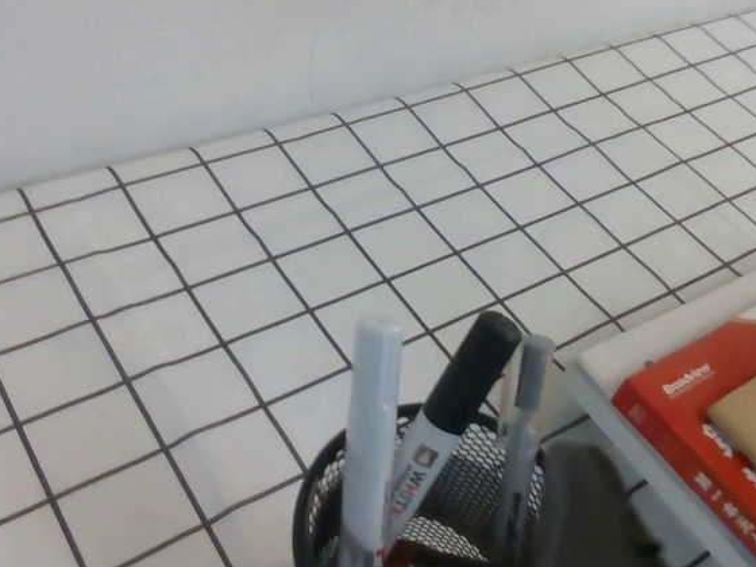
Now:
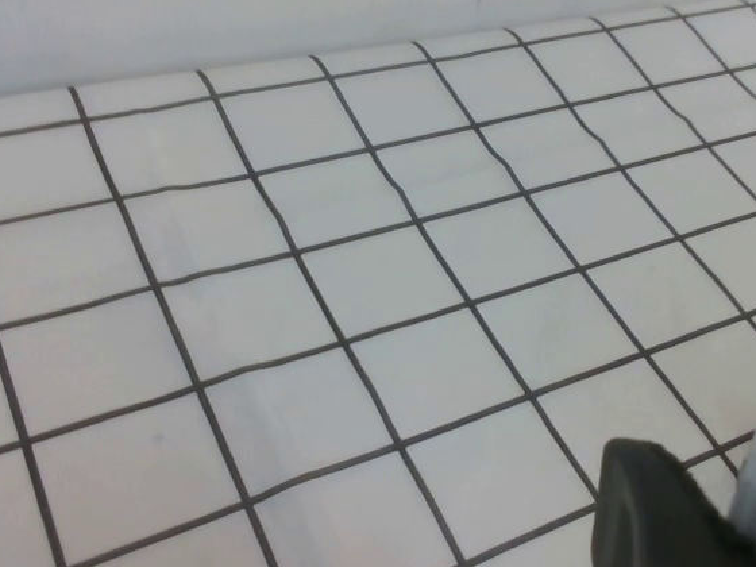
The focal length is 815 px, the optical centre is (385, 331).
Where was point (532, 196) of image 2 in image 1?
[353, 233]
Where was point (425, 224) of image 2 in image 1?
[278, 260]
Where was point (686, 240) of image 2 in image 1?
[462, 254]
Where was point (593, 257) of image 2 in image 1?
[395, 271]
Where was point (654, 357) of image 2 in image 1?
[435, 333]
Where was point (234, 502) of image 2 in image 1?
[155, 449]
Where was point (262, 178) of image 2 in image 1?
[161, 239]
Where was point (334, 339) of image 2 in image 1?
[216, 342]
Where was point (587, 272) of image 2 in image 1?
[392, 281]
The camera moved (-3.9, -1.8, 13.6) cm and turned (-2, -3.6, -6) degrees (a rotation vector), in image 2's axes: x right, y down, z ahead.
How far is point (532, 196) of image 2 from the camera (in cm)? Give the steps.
Match in image 1: (353, 233)
Lens distortion: small
Without the rotation = (353, 233) rotated by (2, 3.6, 6) degrees = (416, 204)
Shift in x = 416 - 532 = -116 px
Pixels from centre = 416 - 385 = 31 px
Depth = (focal length × move right - pixels from centre × move ahead) / shift = (815 × (-3.9) - 31 × 13.6) / (-116) = (-3178.5 - 421.6) / (-116) = -3600.1 / (-116) = 31.0 cm
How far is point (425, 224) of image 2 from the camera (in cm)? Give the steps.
Match in image 1: (278, 260)
Lens distortion: small
Without the rotation = (278, 260) rotated by (2, 3.6, 6) degrees = (339, 224)
Shift in x = 339 - 425 = -86 px
Pixels from centre = 339 - 385 = -46 px
Depth = (focal length × move right - pixels from centre × move ahead) / shift = (815 × (-3.9) - (-46) × 13.6) / (-86) = (-3178.5 - (-625.6)) / (-86) = -2552.9 / (-86) = 29.7 cm
